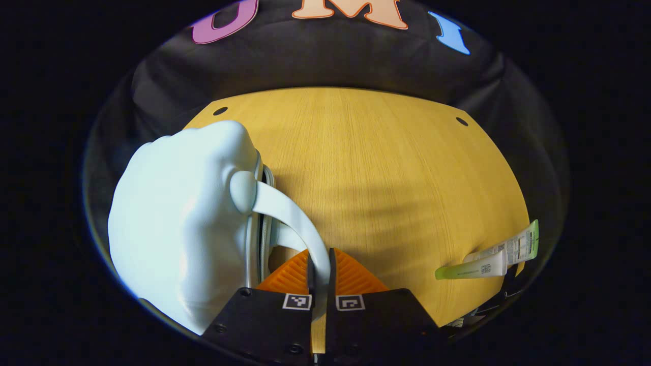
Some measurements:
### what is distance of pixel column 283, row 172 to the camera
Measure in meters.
It's 0.275m away.

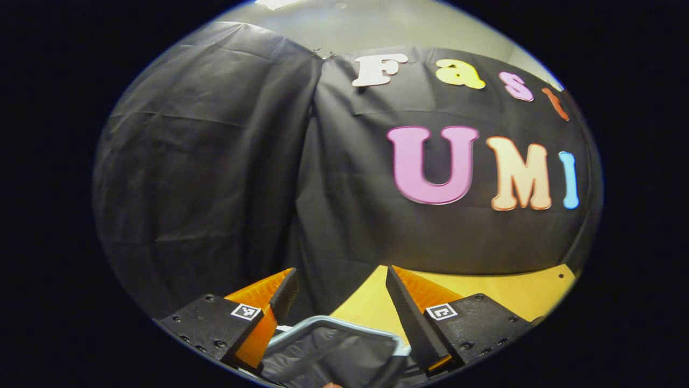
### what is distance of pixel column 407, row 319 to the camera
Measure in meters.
It's 0.075m away.

